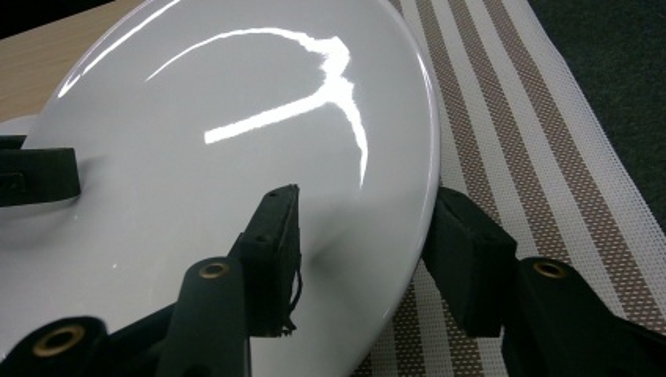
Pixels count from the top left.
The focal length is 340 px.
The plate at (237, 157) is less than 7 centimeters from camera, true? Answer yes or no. No
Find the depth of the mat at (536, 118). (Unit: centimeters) 19 centimeters
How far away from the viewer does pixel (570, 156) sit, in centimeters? 17 centimeters
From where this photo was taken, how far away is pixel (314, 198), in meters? 0.11 meters
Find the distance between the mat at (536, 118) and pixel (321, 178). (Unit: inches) 6 inches
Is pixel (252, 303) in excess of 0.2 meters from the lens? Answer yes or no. No
